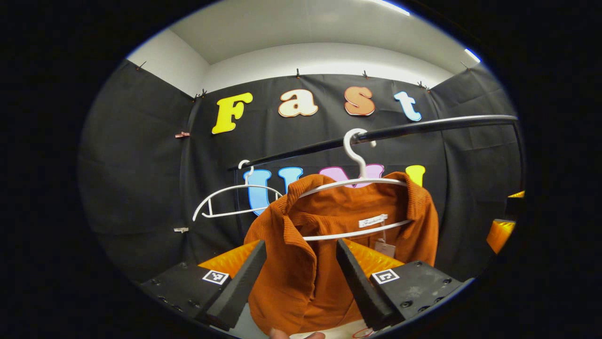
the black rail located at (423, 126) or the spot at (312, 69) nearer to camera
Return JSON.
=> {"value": "black rail located at (423, 126)"}
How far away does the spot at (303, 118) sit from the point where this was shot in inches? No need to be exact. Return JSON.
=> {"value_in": 32}
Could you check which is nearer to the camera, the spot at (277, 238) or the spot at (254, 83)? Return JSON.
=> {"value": "spot at (277, 238)"}
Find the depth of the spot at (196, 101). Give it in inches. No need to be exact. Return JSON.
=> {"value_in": 35}
